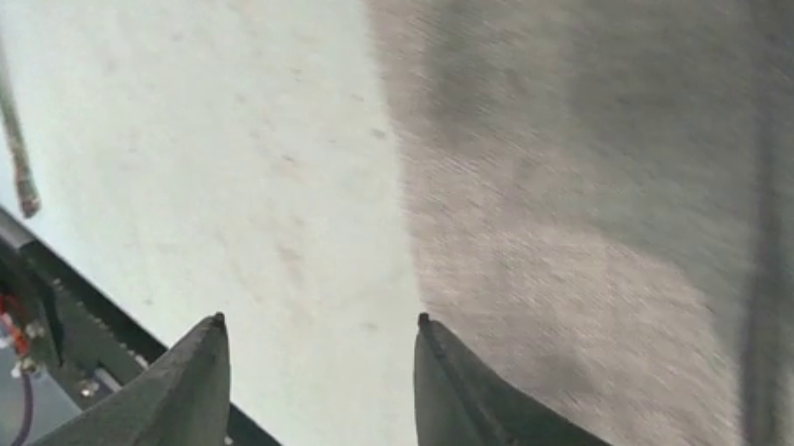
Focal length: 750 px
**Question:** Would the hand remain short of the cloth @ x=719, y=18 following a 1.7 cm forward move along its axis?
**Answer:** yes

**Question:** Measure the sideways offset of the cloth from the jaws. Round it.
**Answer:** 7 cm right

